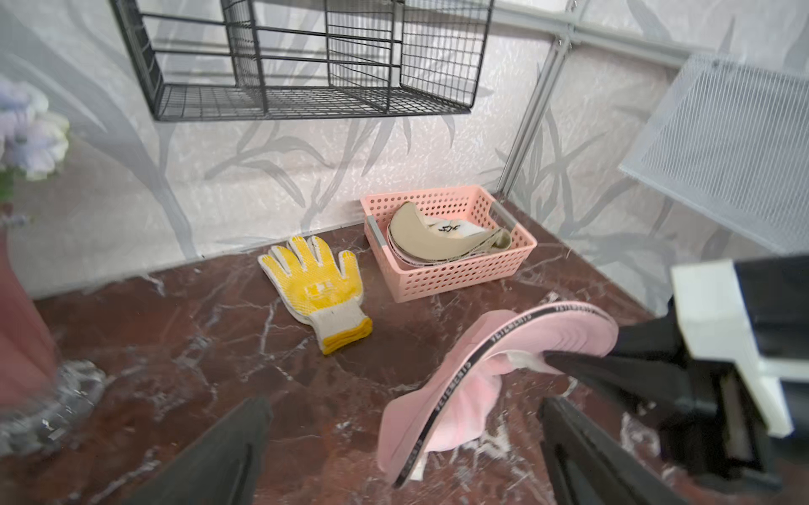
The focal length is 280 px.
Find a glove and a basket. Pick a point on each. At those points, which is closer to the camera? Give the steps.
Glove: at (318, 288), depth ≈ 47.3 cm
Basket: at (464, 202), depth ≈ 68.2 cm
Depths: 47.3 < 68.2
Answer: glove
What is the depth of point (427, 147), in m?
0.662
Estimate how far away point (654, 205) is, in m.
0.595
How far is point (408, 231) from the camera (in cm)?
48.9
